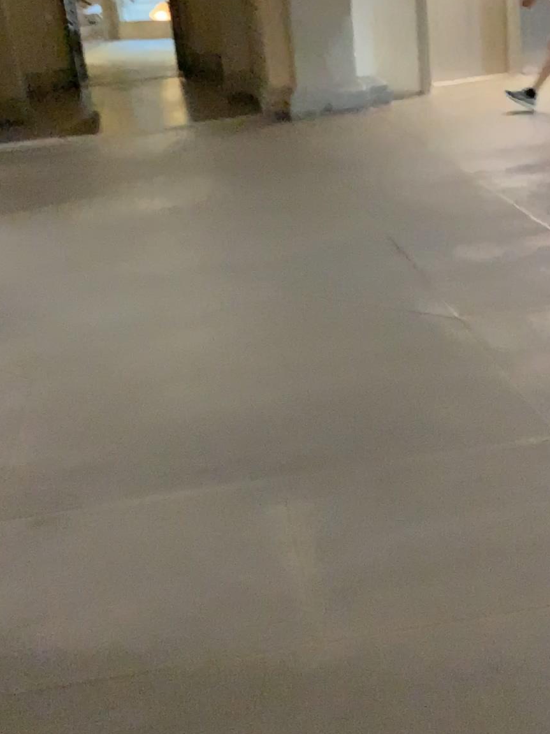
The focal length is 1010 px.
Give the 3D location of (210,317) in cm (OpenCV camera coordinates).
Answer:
(-26, -20, 413)

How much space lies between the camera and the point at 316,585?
92.7 inches

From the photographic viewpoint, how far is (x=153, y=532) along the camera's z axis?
265cm

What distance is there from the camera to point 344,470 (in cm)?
285

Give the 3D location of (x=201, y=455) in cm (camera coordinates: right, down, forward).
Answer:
(-22, 26, 302)

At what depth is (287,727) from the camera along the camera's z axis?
1946mm

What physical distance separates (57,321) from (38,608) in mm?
2059

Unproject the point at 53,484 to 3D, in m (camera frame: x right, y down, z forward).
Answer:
(-0.64, 0.33, 2.94)

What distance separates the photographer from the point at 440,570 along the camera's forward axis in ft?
7.70

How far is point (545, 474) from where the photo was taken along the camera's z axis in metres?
2.68

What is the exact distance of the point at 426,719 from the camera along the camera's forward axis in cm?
193

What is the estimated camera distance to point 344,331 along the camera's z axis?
381 cm

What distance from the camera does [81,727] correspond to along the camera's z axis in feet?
6.59
